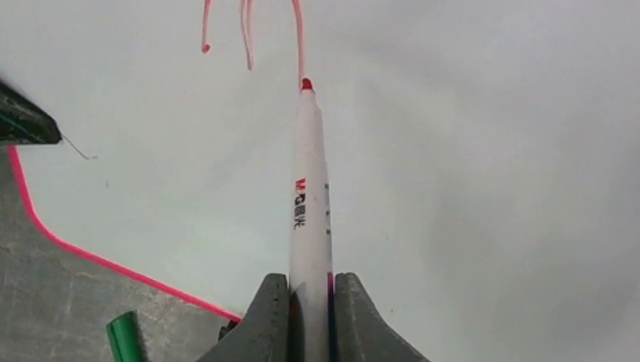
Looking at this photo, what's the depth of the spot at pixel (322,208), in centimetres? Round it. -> Approx. 15 centimetres.
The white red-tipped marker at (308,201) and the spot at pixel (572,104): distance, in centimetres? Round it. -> Approx. 10 centimetres.
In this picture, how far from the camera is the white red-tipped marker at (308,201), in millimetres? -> Approx. 148 millimetres.
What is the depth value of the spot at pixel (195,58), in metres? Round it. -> Approx. 0.23 metres.
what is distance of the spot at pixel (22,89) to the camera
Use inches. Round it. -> Approx. 11 inches.
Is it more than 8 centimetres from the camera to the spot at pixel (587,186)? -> Yes.
